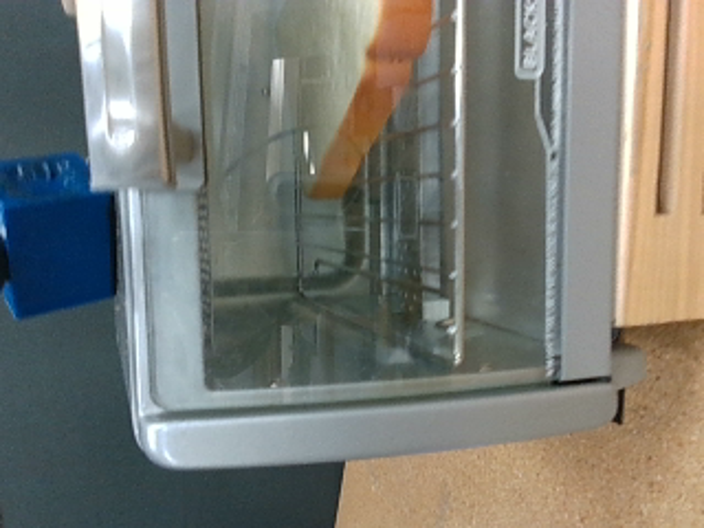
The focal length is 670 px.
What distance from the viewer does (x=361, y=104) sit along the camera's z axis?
0.279 m

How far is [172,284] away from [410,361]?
97mm

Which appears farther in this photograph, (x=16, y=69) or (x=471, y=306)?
(x=16, y=69)

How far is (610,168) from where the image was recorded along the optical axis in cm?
25.8

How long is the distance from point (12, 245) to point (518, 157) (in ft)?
0.623

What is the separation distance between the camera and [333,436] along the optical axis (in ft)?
0.776

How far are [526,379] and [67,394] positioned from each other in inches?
20.63

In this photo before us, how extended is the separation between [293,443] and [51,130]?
0.407 m

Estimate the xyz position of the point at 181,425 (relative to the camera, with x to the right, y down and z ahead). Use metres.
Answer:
(-0.062, 0.055, 0.229)

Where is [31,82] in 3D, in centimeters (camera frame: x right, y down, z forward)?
(-25.4, -13.8, 51.9)

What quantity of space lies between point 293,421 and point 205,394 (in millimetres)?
32

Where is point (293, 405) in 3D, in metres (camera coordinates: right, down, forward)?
(-0.025, 0.051, 0.239)

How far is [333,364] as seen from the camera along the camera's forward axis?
27.0cm

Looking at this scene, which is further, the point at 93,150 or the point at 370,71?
the point at 370,71

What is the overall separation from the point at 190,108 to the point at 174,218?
3.7 centimetres

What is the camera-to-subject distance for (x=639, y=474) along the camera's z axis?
351mm

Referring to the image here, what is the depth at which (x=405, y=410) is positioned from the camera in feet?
0.792

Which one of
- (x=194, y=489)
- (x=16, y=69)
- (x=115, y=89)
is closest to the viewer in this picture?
(x=115, y=89)

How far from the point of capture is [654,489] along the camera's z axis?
34.2 centimetres

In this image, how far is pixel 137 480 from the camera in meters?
0.695

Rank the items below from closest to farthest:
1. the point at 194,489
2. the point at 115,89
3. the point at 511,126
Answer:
the point at 115,89, the point at 511,126, the point at 194,489

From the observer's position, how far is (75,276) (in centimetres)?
26.8

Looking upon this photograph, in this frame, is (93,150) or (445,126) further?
(445,126)
